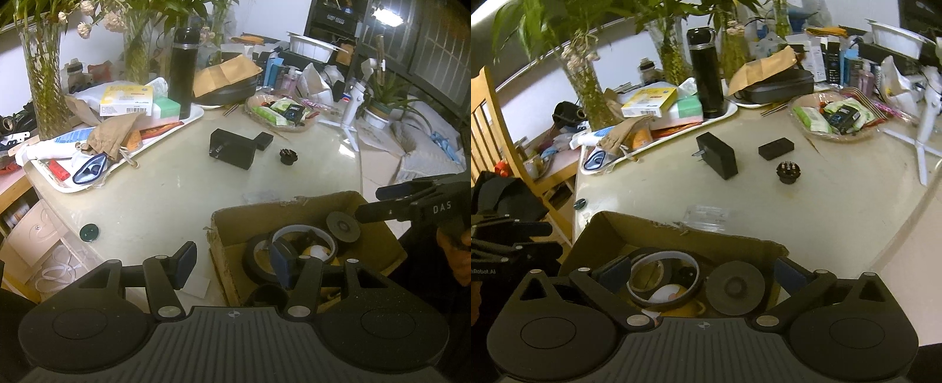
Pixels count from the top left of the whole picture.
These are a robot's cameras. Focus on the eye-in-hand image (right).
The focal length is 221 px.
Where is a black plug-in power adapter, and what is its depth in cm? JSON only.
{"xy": [716, 159], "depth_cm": 35.5}
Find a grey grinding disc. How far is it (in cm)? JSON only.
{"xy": [737, 288], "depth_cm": 20.1}
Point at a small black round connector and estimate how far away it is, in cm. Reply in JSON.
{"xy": [788, 172], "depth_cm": 33.5}
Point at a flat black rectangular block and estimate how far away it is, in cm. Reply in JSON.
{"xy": [776, 148], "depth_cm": 39.4}
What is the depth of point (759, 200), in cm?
33.5
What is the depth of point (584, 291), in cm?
6.7
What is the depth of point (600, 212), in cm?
26.8
